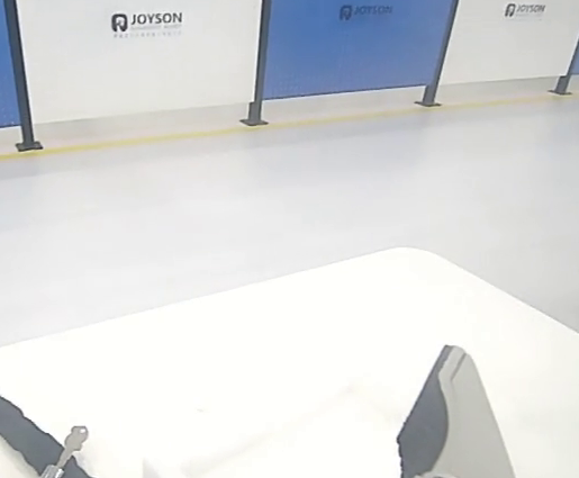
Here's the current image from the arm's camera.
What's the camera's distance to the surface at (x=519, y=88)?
Its depth is about 480.1 centimeters.
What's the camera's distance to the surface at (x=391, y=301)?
Its depth is about 74.1 centimeters.
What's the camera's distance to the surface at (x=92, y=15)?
Its depth is about 282.2 centimeters.
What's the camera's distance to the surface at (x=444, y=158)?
Its depth is about 341.5 centimeters.
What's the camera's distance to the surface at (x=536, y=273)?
Its depth is about 229.7 centimeters.
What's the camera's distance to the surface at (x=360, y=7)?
Its depth is about 355.2 centimeters.
